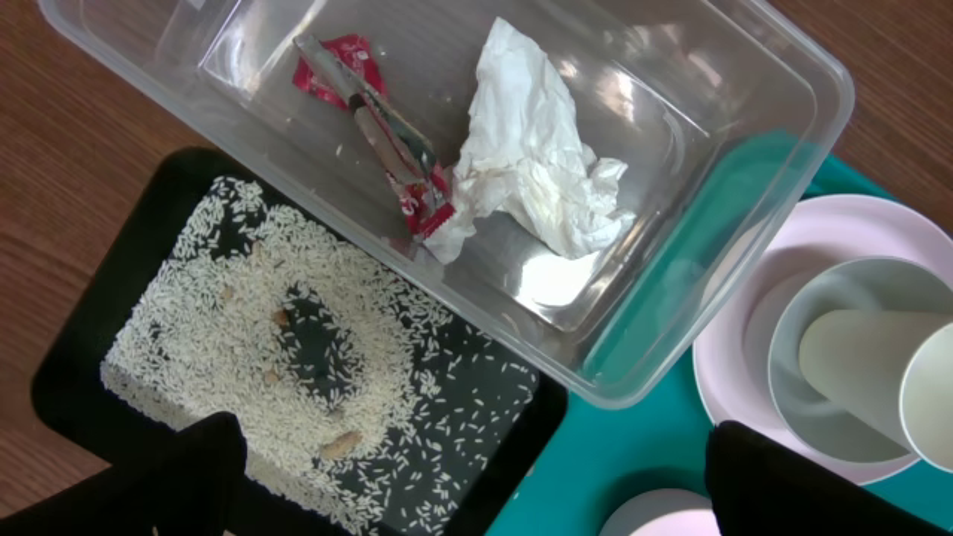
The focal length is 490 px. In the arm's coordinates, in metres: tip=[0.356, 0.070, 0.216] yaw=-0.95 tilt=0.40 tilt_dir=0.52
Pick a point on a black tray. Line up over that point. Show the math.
Black tray: at (81, 410)
Going straight down, the gripper lands at: (465, 329)
Error right in the image ≈ -0.248 m
Error up in the image ≈ -0.072 m
Image right, in the arm's axes = (cos(yaw), sin(yaw)) = (cos(-0.95), sin(-0.95)) = (0.582, -0.813)
Image up, in the arm's axes = (-sin(yaw), cos(yaw)) = (0.813, 0.582)
Move = error right · image right + error up · image up = -0.248 · (0.582, -0.813) + (-0.072) · (0.813, 0.582) = (-0.203, 0.160) m
Target = tip + move = (0.356, 0.070) + (-0.203, 0.160) = (0.153, 0.230) m
Length of the move = √((-0.203)² + 0.160²) = 0.258 m
Lined up to begin with (within 0.02 m)? 0.258 ≥ 0.02, so no
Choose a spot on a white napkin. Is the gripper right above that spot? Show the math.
White napkin: at (527, 171)
Going straight down, the gripper lands at: (465, 329)
Error right in the image ≈ 0.034 m
Error up in the image ≈ 0.078 m
Image right, in the arm's axes = (cos(yaw), sin(yaw)) = (cos(-0.95), sin(-0.95)) = (0.582, -0.813)
Image up, in the arm's axes = (-sin(yaw), cos(yaw)) = (0.813, 0.582)
Move = error right · image right + error up · image up = 0.034 · (0.582, -0.813) + 0.078 · (0.813, 0.582) = (0.083, 0.018) m
Target = tip + move = (0.356, 0.070) + (0.083, 0.018) = (0.439, 0.088) m
Length of the move = √(0.083² + 0.018²) = 0.085 m
Lined up (within 0.02 m)? 0.085 ≥ 0.02, so no
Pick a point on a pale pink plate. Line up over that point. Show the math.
Pale pink plate: at (842, 228)
Going straight down, the gripper lands at: (465, 329)
Error right in the image ≈ 0.241 m
Error up in the image ≈ 0.050 m
Image right, in the arm's axes = (cos(yaw), sin(yaw)) = (cos(-0.95), sin(-0.95)) = (0.582, -0.813)
Image up, in the arm's axes = (-sin(yaw), cos(yaw)) = (0.813, 0.582)
Move = error right · image right + error up · image up = 0.241 · (0.582, -0.813) + 0.050 · (0.813, 0.582) = (0.181, -0.167) m
Target = tip + move = (0.356, 0.070) + (0.181, -0.167) = (0.537, -0.097) m
Length of the move = √(0.181² + (-0.167)²) = 0.246 m
Lined up to begin with (within 0.02 m)? 0.246 ≥ 0.02, so no
